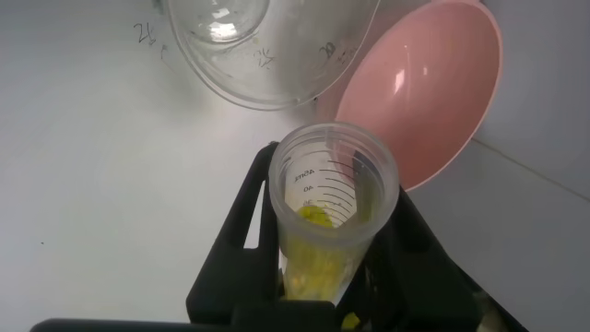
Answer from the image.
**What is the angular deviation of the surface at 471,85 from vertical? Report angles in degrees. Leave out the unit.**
21

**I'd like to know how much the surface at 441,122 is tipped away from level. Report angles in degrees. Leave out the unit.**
64

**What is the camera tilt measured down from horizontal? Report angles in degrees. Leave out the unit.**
48

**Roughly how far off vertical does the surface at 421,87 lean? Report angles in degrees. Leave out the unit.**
47

